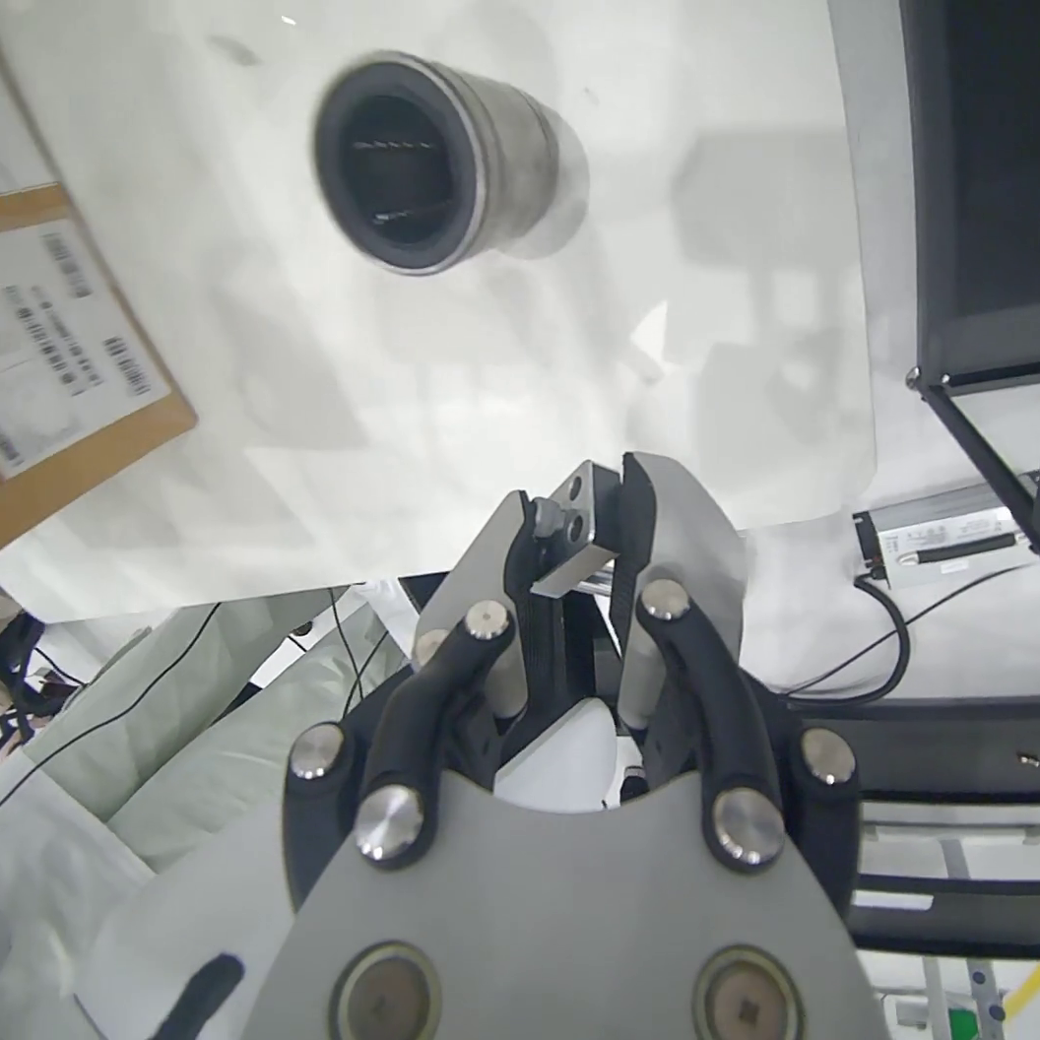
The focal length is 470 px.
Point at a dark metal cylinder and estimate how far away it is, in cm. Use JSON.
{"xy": [392, 153], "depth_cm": 14.0}
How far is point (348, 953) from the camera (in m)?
0.047
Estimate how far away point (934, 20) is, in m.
0.444
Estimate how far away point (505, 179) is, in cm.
12.4
